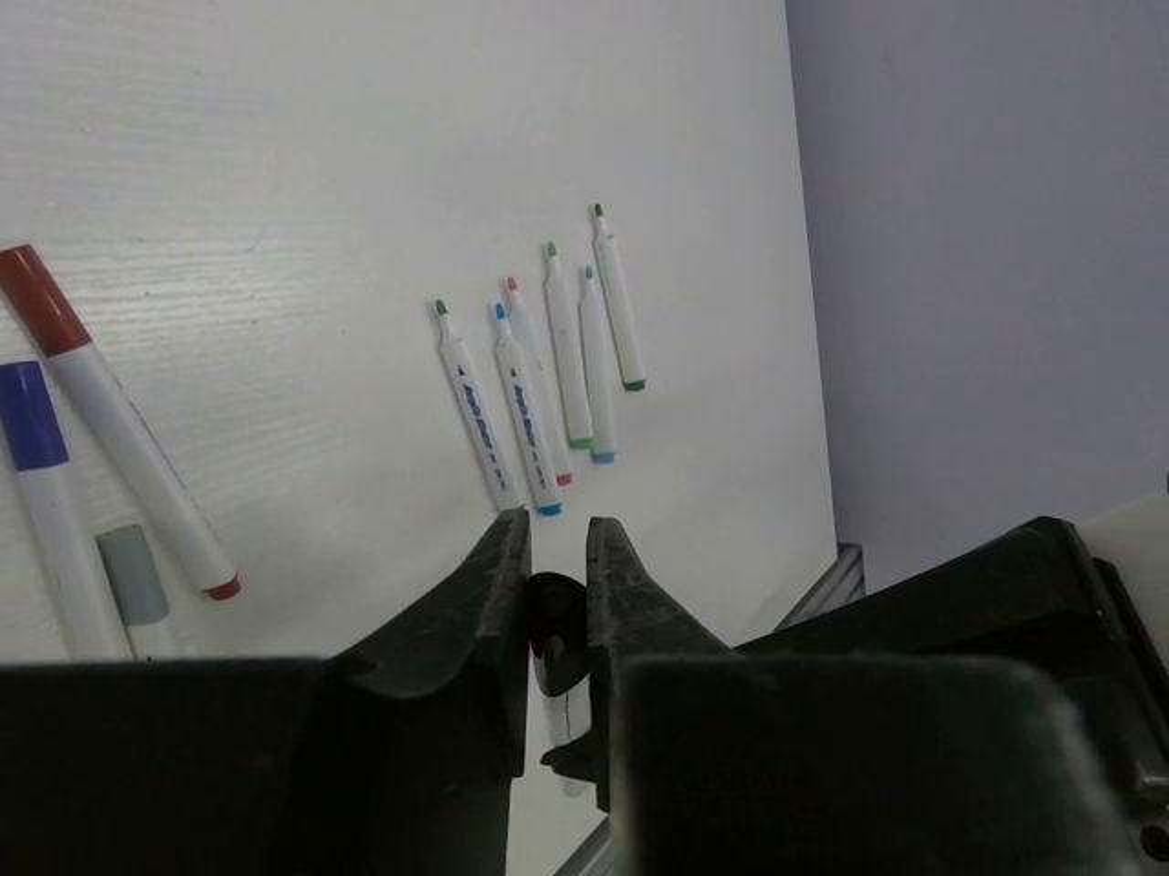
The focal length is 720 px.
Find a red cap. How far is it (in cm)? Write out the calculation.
Position in the image: (30, 287)
Endpoints: (19, 313), (59, 288)
Apparent size = sqrt((59 - 19)^2 + (313 - 288)^2) = 47 px
Physical size ≈ 1.2 cm
Depth = focal length * physical size / apparent size = 720 * 1.2 / 47 = 18.4 cm
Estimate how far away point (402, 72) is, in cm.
30.4
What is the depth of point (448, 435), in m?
0.325
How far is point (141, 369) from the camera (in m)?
0.225
